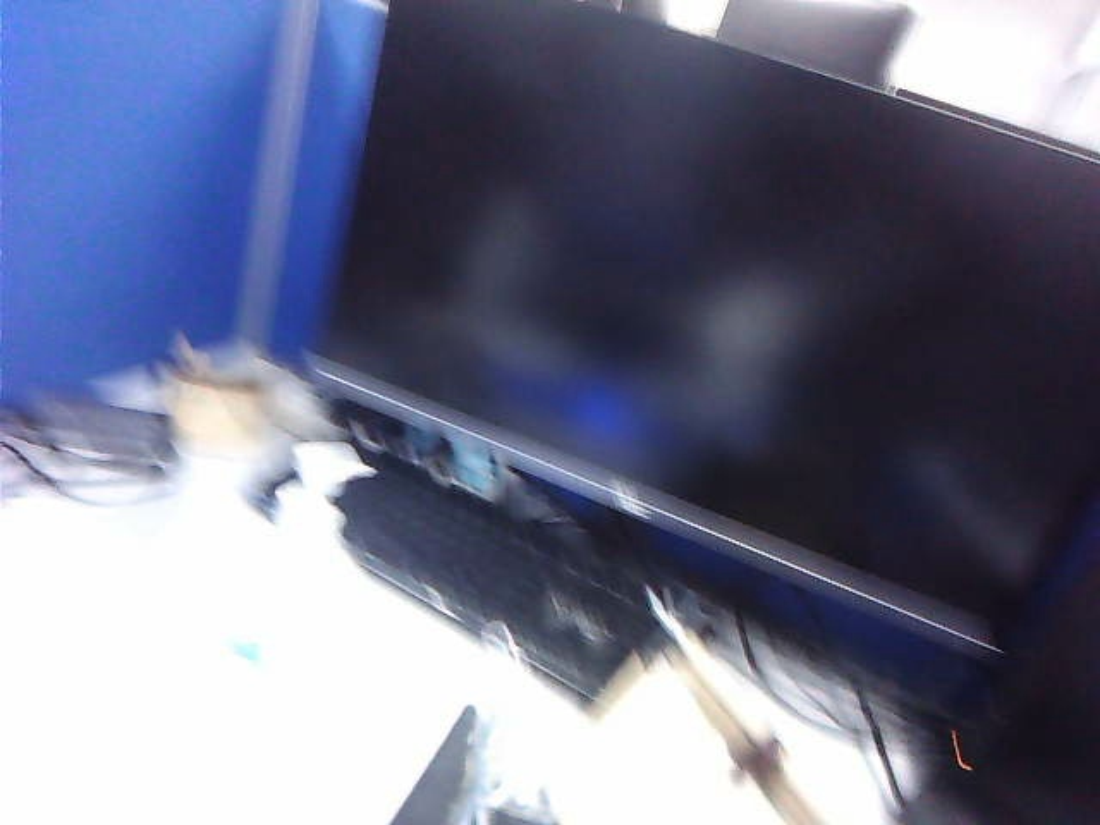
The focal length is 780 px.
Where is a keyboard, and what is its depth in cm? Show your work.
Pixel: (568, 593)
Endpoints: (361, 480), (639, 648)
Apparent span = √((639 - 361)² + (648 - 480)²) = 325 px
Real span ≈ 30.0 cm
Depth = focal length × real span / apparent span = 780 × 30.0 / 325 = 72.0 cm
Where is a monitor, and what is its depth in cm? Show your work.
Pixel: (769, 305)
Endpoints: (651, 521), (798, 68)
Apparent span = √((798 - 651)² + (521 - 68)²) = 476 px
Real span ≈ 35.4 cm
Depth = focal length × real span / apparent span = 780 × 35.4 / 476 = 58.0 cm
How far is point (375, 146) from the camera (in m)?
0.601
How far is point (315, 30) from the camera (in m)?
0.818
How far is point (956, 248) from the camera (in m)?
0.521
